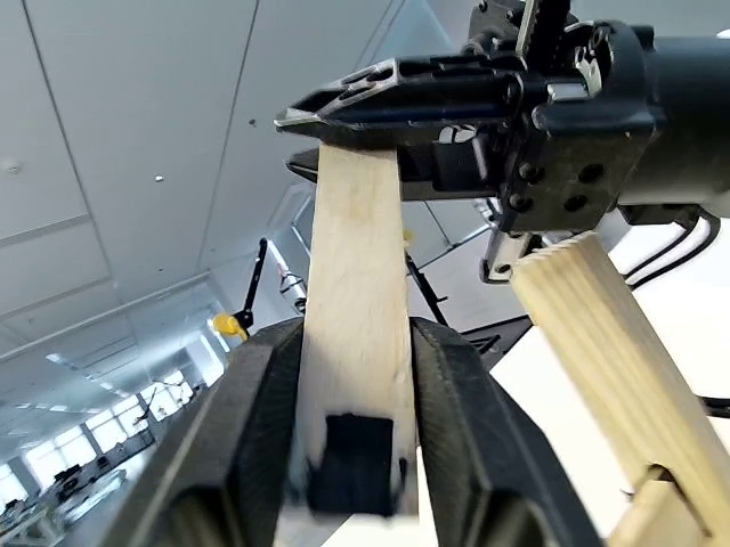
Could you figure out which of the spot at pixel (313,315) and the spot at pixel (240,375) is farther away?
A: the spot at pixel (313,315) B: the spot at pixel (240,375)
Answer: A
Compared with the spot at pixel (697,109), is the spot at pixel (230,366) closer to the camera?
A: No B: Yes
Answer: B
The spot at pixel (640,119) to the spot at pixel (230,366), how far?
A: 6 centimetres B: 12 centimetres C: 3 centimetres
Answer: B
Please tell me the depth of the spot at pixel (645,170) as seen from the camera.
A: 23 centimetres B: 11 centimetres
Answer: B
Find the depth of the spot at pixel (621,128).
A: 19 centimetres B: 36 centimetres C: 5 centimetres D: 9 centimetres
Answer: D
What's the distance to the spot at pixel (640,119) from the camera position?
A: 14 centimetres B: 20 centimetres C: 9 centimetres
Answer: C
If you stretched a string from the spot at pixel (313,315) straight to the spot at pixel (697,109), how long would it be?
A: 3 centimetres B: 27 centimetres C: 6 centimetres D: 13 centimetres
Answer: D
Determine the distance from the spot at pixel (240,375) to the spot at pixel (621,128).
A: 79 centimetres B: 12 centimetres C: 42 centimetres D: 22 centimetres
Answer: B
